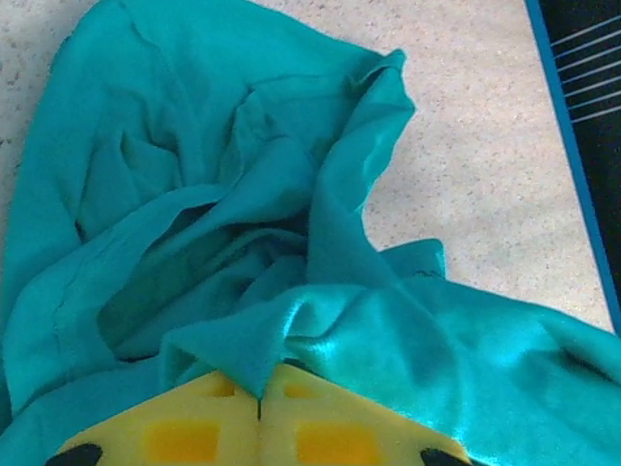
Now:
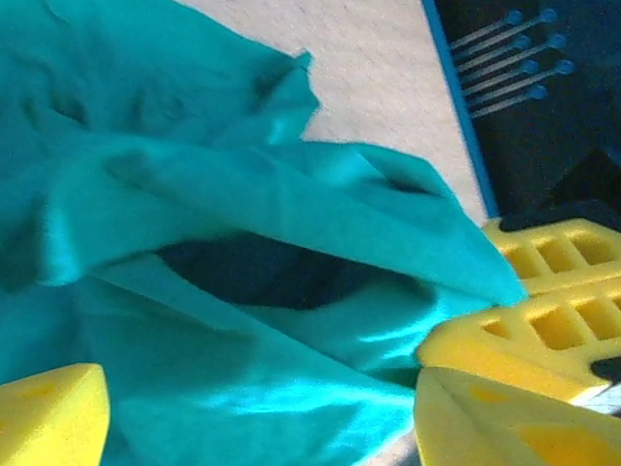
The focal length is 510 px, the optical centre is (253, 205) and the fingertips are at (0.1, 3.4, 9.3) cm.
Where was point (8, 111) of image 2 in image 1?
[104, 149]
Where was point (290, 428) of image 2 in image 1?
out of view
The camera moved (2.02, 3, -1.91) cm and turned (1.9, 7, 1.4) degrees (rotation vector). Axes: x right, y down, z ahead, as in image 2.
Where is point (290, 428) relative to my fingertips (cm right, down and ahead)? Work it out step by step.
Same point in image 1: out of view, so can't triangulate
Estimated depth ≈ 13.8 cm
Right of the camera = (x - centre x) · depth / focal length = (290 - 253) · 13.8 / 510 = 1.0 cm
Down from the camera = (y - centre y) · depth / focal length = (428 - 205) · 13.8 / 510 = 6.0 cm
Offset = (right, down, depth) - fingertips = (1.0, 6.0, 13.8) - (0.1, 3.4, 9.3) = (0.9, 2.6, 4.5) cm
Would the fingertips close on that exact spot? no
